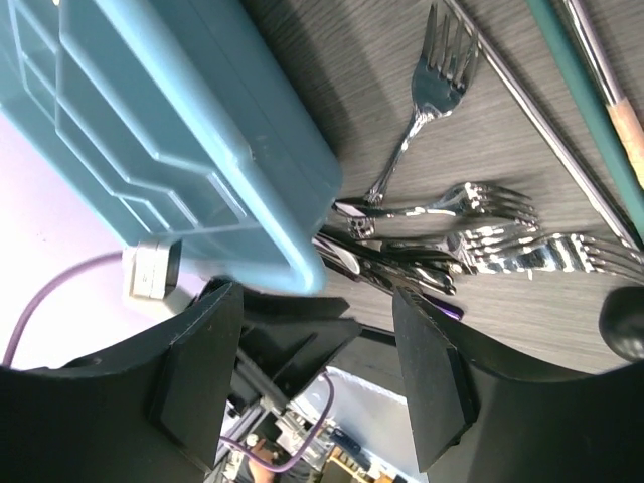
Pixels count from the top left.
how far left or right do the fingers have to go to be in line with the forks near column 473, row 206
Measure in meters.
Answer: 0.09 m to the right or so.
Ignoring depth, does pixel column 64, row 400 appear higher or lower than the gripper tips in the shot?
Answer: Pixel column 64, row 400 is lower in the shot.
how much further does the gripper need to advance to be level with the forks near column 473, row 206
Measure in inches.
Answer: The forks near column 473, row 206: 3 in.
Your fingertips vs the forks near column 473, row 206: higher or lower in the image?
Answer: In the image, the fingertips appear lower than the forks near column 473, row 206.
